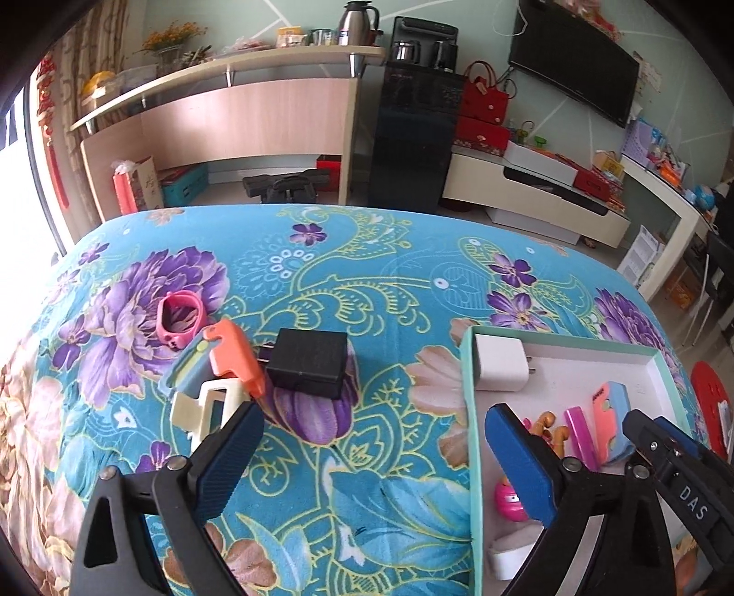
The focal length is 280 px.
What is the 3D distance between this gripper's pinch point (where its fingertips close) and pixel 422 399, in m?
0.079

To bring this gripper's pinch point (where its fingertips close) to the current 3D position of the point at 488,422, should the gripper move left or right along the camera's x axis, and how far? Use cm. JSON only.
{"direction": "right", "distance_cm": 4.8}

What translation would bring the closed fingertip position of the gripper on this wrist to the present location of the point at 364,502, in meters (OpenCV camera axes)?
(-0.004, 0.073, 0.015)

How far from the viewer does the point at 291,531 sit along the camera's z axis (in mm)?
127

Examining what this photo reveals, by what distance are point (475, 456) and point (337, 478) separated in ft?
0.280

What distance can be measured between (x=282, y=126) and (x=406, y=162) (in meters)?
0.613

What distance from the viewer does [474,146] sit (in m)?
1.116

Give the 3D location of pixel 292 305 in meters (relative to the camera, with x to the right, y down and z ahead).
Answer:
(-0.070, -0.016, 0.240)

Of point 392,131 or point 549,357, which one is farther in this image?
point 392,131

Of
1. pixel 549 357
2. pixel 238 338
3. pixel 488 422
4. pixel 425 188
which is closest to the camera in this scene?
pixel 488 422

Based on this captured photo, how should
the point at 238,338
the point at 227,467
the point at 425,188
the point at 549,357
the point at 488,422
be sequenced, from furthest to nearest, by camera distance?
the point at 425,188 → the point at 549,357 → the point at 238,338 → the point at 488,422 → the point at 227,467

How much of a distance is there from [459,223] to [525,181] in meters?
1.111

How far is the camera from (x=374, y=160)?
3.411 feet

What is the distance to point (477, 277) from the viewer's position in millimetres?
290

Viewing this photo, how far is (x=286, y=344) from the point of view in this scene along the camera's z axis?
0.619 ft

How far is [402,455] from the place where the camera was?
16.9cm

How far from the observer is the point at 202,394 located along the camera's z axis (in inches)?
6.16

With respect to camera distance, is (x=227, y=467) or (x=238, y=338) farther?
(x=238, y=338)

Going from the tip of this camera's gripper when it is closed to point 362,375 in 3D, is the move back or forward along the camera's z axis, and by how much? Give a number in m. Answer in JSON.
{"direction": "forward", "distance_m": 0.077}

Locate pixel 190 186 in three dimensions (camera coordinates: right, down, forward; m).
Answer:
(-0.997, -0.752, 1.174)

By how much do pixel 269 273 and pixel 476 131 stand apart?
1332 mm

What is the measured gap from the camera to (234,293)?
0.241m

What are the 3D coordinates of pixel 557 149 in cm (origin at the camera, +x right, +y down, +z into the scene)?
(112.2, -105.7, 118.7)

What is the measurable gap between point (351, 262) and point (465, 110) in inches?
50.41

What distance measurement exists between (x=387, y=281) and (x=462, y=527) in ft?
0.719

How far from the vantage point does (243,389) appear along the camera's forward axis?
0.529 feet

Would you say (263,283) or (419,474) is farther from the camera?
(263,283)
